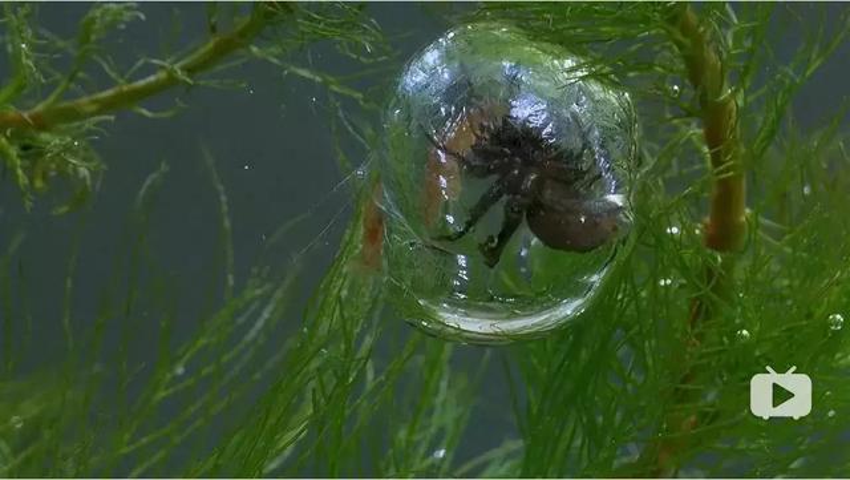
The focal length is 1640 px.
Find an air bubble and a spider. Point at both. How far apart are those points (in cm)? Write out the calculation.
Air bubble: pixel (530, 228), depth ≈ 10.7 cm
Spider: pixel (533, 190), depth ≈ 10.6 cm
Difference in the image plane ≈ 0.2 cm
Depth difference = 10.7 - 10.6 = 0.1 cm
Total distance = √(difference in the image plane² + depth difference²) = √(0.2² + 0.1²) = 0.2 cm
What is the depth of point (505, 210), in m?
0.11
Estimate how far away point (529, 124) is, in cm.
10.6
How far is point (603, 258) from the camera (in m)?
0.11
